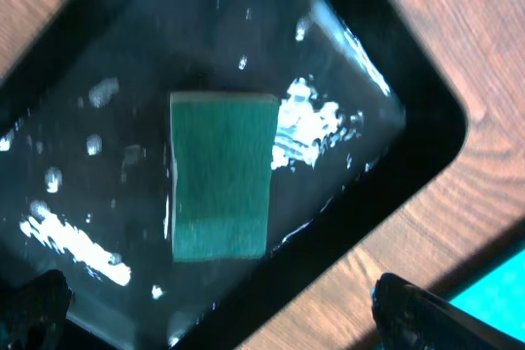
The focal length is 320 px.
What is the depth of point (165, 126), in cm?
18.6
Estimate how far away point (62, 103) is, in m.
0.176
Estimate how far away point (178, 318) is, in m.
0.230
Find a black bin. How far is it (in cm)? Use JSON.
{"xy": [415, 155], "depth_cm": 18.7}
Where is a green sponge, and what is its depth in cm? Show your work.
Position in the image: (222, 175)
Opposite edges: (224, 92), (224, 258)
Apparent size = 258 − 92 = 166 px
Physical size ≈ 9.3 cm
Distance from the camera = focal length × physical size ÷ apparent size = 320 × 9.3 ÷ 166 = 17.9 cm
